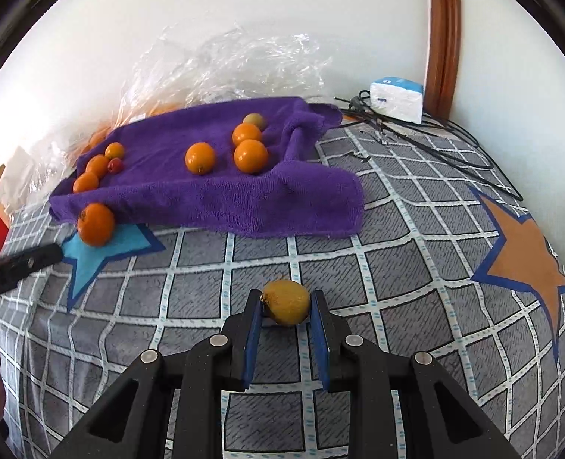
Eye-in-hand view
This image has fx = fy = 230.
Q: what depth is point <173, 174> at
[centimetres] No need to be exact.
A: Approximately 22 cm.
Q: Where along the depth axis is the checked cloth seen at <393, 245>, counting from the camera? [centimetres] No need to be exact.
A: Its depth is about 14 cm.
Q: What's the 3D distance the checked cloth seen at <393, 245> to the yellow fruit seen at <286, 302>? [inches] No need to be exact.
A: Roughly 3 in.
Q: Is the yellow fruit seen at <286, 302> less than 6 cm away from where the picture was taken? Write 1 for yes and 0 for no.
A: 0
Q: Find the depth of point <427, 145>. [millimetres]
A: Around 248 mm.
